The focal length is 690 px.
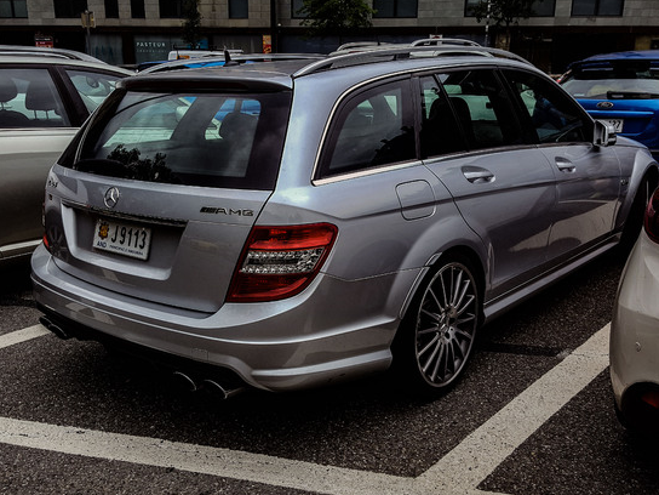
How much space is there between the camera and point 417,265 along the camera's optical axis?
3008mm

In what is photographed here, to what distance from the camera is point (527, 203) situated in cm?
380

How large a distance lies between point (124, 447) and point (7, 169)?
8.15ft

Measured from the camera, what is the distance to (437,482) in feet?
8.98

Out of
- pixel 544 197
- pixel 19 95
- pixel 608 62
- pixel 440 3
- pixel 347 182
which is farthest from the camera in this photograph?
pixel 440 3

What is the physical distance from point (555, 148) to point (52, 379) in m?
3.20

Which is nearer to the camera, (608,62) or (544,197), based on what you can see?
(544,197)

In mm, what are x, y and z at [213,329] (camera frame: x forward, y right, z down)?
(2637, -447, 316)

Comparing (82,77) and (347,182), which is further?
(82,77)

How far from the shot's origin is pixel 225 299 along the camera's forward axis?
2.67 meters

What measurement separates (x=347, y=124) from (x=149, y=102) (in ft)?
3.41

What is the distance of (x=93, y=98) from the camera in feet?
17.4

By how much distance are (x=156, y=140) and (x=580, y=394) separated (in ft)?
7.90

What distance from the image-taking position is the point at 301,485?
2719 mm

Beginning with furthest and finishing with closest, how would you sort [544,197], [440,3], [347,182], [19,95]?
[440,3], [19,95], [544,197], [347,182]

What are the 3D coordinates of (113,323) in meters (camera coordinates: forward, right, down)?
(2.92, -0.93, 0.32)

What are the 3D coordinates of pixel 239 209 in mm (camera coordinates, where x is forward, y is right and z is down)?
(2639, -349, -147)

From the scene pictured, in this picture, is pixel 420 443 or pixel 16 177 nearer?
pixel 420 443

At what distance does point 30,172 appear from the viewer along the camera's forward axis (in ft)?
15.4

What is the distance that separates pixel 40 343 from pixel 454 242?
2.57 meters

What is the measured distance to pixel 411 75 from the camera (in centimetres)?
339

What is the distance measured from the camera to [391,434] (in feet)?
10.2

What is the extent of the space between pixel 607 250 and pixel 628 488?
2.56m
